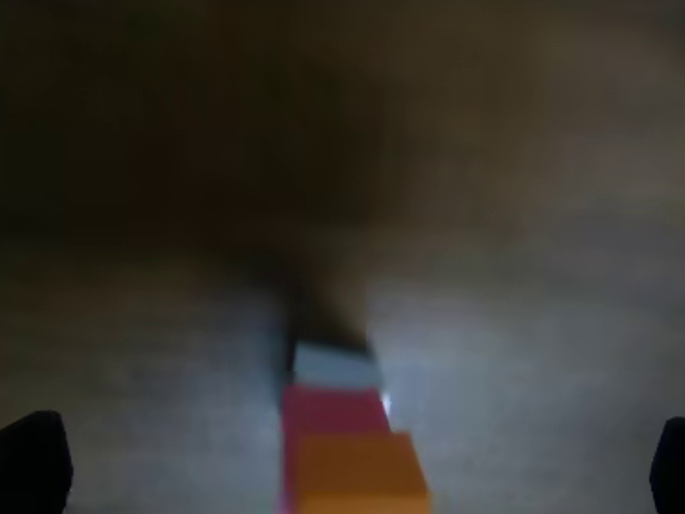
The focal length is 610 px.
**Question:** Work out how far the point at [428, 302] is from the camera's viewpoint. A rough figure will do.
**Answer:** ~19 cm

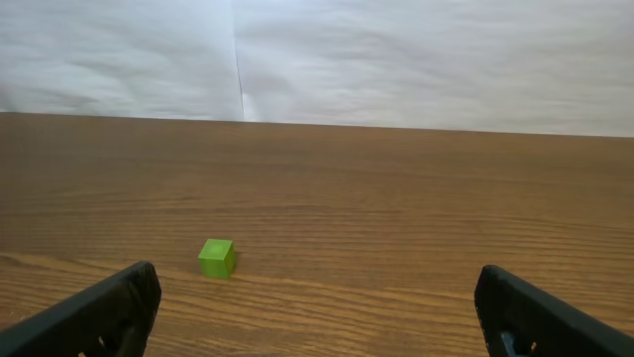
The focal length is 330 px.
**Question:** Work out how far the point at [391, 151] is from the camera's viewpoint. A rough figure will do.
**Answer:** ~55 cm

